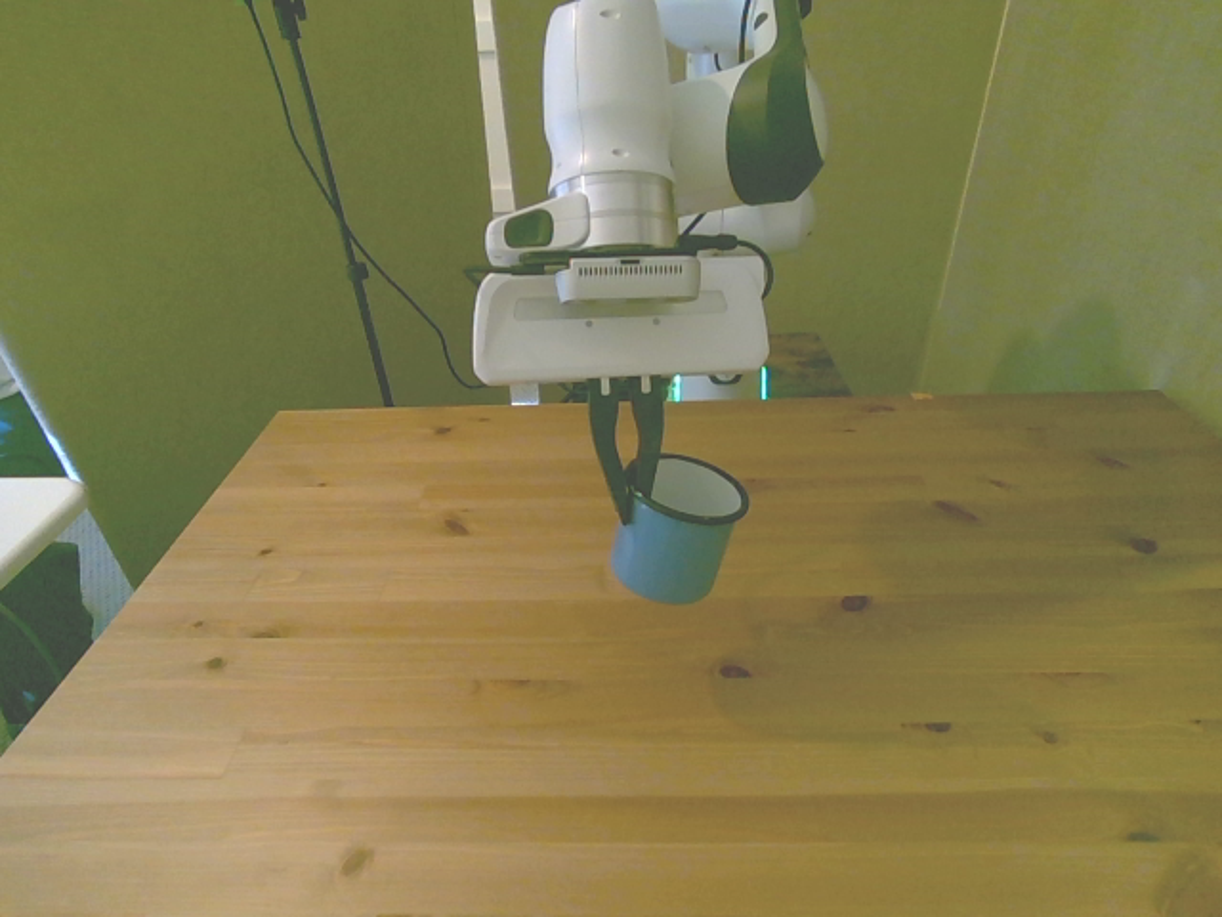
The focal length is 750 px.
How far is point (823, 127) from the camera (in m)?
0.525
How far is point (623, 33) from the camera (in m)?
0.472
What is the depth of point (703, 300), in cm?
51.0
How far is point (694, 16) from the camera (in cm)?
65.7
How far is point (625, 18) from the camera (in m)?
0.473
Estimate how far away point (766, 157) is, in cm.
51.4
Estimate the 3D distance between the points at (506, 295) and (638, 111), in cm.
14.2
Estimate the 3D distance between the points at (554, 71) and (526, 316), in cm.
15.7
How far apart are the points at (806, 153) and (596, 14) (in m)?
0.166
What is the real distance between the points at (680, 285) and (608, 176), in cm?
8.4
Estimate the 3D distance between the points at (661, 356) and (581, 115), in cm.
16.0
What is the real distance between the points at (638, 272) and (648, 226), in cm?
2.9
